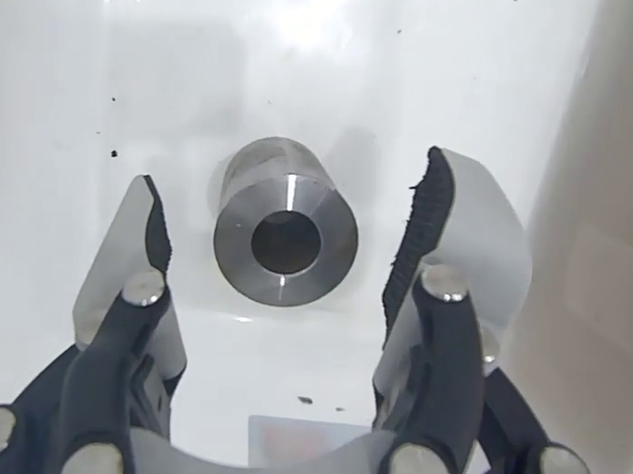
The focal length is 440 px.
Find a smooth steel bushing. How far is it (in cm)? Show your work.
Location: (286, 245)
Endpoints: (217, 264), (335, 187)
Size in pixels = √((335 − 217)² + (264 − 187)²) = 141 px
Real size ≈ 3.7 cm
Distance = focal length × real size ÷ size in pixels = 440 × 3.7 ÷ 141 = 11.5 cm
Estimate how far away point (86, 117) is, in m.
0.151
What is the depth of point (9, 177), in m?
0.157
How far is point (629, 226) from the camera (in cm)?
13.1
